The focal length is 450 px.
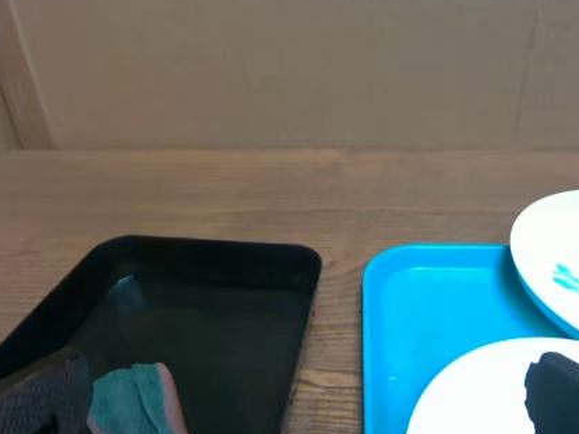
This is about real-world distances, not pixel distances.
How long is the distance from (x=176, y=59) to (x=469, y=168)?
39.9 cm

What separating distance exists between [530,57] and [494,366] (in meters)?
0.41

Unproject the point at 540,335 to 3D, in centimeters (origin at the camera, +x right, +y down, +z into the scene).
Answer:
(17.3, 8.2, 30.4)

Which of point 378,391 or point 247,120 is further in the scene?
point 247,120

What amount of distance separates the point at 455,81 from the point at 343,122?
14.8cm

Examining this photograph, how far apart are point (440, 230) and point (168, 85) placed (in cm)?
40.9

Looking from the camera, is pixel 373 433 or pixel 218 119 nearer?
pixel 373 433

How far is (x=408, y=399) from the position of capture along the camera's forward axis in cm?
27.1

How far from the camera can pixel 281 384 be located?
289 millimetres

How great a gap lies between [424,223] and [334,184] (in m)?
0.12

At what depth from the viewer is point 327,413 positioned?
0.885 feet

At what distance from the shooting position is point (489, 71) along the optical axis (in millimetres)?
537

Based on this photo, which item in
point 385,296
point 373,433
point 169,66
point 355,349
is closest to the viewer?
point 373,433

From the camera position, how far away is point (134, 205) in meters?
0.51

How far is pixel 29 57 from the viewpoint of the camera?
636mm

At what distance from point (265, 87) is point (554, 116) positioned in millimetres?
369

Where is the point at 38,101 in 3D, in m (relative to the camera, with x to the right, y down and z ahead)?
(-0.362, -0.168, 0.666)

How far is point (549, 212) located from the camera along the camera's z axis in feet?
1.21

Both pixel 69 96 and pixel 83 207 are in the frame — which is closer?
pixel 83 207

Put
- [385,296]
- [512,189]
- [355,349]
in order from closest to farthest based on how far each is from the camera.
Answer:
[355,349] < [385,296] < [512,189]

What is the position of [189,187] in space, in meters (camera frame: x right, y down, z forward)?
(-0.118, -0.035, 0.542)

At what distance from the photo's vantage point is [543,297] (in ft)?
0.99

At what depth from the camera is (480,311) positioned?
32.8 cm
